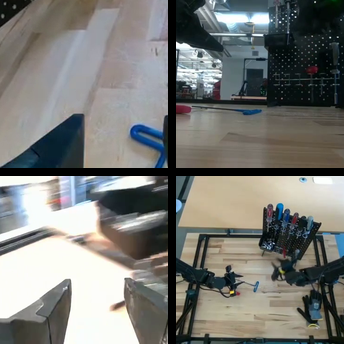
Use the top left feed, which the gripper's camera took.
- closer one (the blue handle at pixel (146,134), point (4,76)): blue handle at pixel (146,134)
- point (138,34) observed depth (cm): 36.6
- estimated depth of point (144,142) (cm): 25.4
